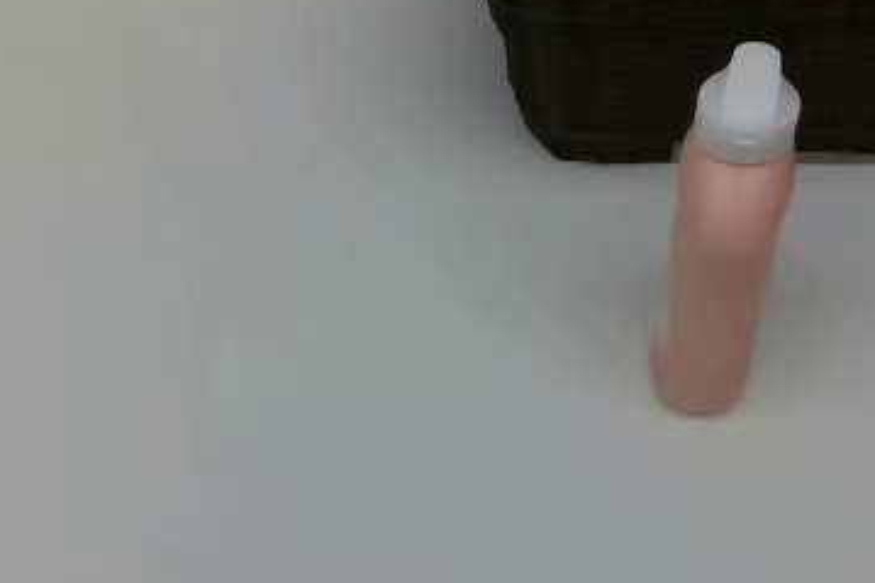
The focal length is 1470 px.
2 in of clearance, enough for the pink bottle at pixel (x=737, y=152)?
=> Yes
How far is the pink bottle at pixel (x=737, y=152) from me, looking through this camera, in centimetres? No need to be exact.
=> ~39 cm
